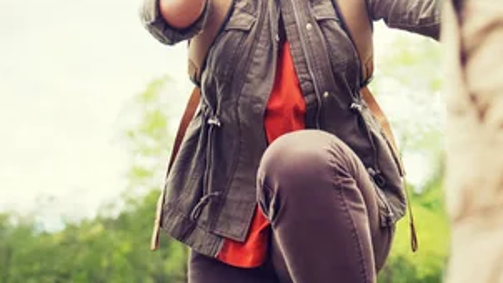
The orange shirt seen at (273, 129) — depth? 2.91 meters
